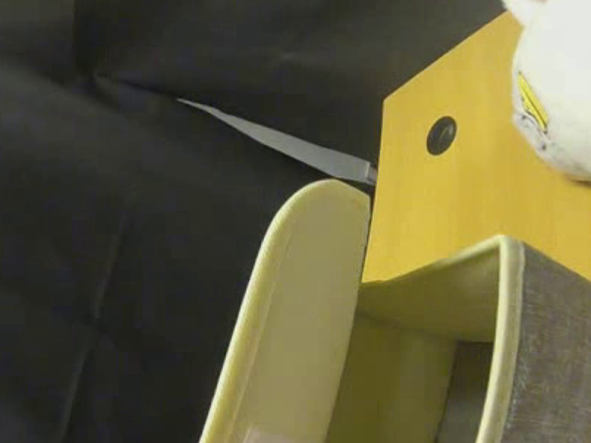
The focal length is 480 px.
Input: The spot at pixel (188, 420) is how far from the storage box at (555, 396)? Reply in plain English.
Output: I get 83.2 cm.
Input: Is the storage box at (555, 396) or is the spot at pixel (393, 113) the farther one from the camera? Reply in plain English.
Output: The spot at pixel (393, 113) is further away.
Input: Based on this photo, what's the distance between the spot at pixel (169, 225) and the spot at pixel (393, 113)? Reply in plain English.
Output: ~50.1 cm
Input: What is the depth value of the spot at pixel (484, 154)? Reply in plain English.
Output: It's 48.4 cm away.
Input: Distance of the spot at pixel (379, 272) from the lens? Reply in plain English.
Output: 61.0 cm from the camera.
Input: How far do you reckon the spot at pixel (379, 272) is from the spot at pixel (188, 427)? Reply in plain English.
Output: About 53.9 cm, straight-line.
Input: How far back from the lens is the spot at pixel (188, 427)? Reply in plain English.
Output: It's 83.3 cm away.
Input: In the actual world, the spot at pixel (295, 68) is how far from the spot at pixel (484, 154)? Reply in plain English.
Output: The distance is about 40.6 cm.
